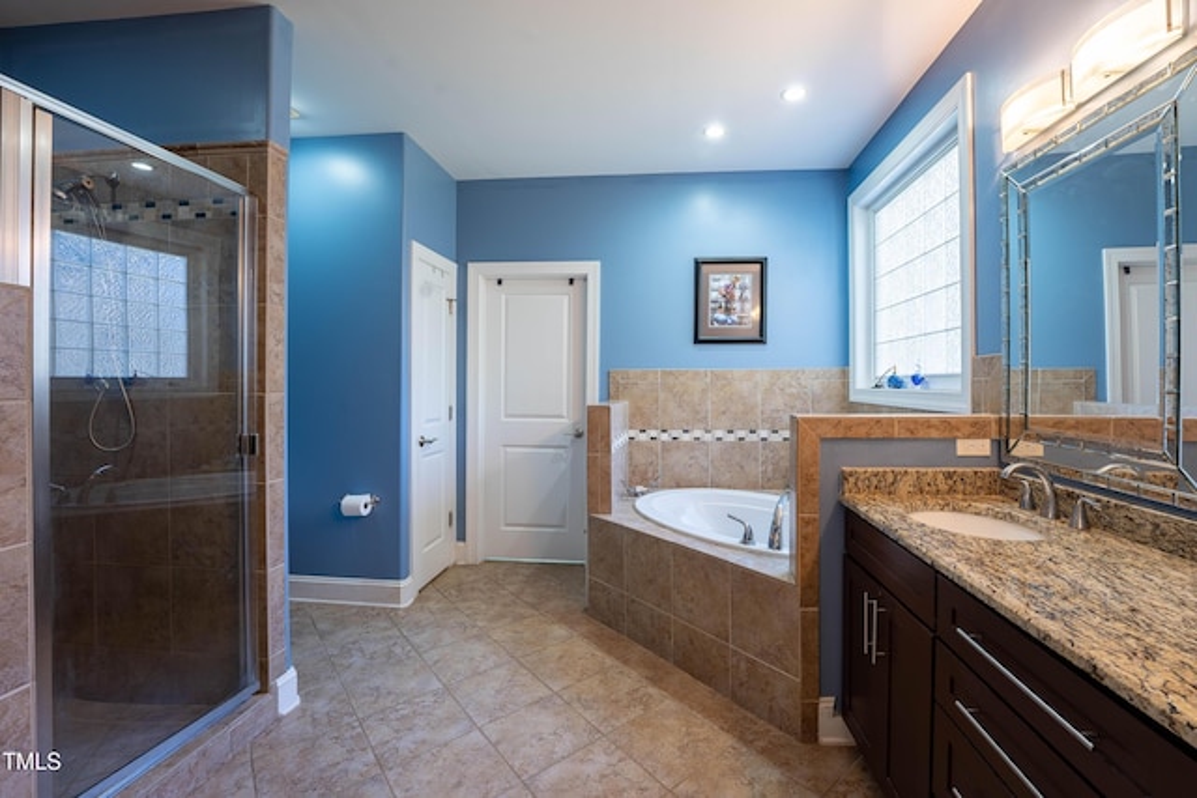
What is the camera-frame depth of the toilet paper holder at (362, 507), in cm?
265.4
